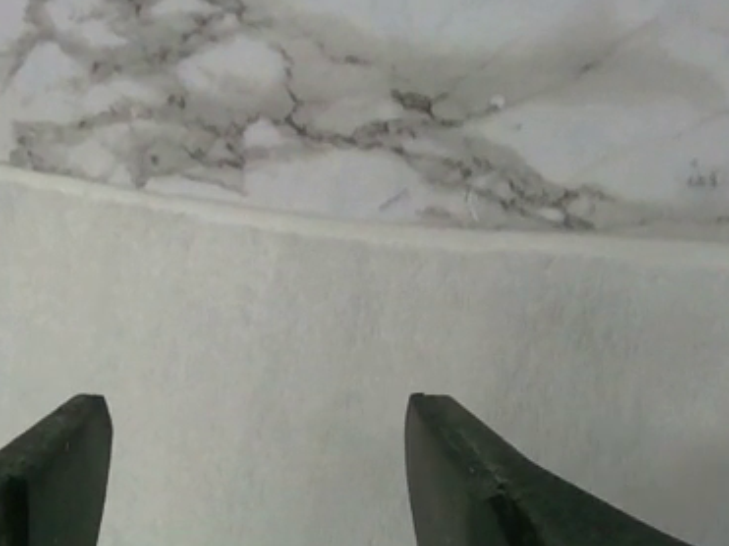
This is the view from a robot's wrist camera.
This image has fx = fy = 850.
So how far away from us is the towel @ (246,321) in this picture? In millimetres, please.
264
What's the camera-distance offset of the spot at pixel (38,10) beyond the spot at pixel (397,462)? In millimetres, please.
96
The spot at pixel (344,470) or the spot at pixel (710,352), which one's closer?
spot at pixel (710,352)
Which of these is closer to the viewer: the spot at pixel (637,427) or the spot at pixel (203,358)?
spot at pixel (637,427)
How far is the spot at pixel (627,207) from me, looking through this camera? In millimetres, please.
220
How far do you reckon the towel @ (246,321) is from the spot at pixel (344,470)? In millimetres, please.
57
How far is the spot at pixel (637,427) away from the spot at pixel (38,10)? In millimetres, please.
269
how far is the spot at pixel (203,358) from the spot at pixel (627,207) in real life
In millimetres, please.
135
